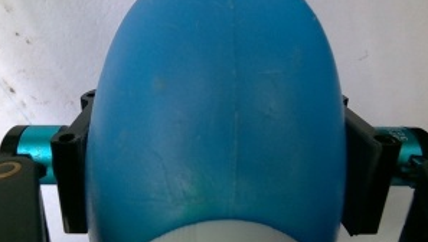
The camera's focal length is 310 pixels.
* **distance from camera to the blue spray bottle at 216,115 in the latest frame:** 7 cm
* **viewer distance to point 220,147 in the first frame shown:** 6 cm
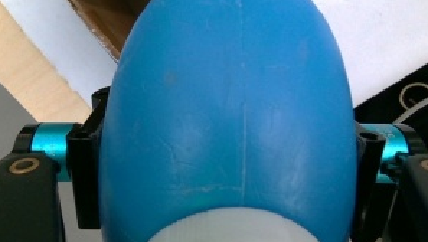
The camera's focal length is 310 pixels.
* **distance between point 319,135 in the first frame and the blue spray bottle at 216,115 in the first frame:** 2 cm
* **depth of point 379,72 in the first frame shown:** 23 cm
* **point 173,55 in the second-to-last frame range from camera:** 7 cm
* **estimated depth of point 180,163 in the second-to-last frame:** 6 cm
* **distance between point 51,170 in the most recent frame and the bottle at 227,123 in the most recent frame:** 4 cm
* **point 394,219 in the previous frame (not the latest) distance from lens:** 29 cm
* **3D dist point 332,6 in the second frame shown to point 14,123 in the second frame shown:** 114 cm
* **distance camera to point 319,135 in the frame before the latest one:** 7 cm
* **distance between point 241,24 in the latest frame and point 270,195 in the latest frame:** 4 cm
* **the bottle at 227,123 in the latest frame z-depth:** 7 cm
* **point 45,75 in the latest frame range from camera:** 39 cm
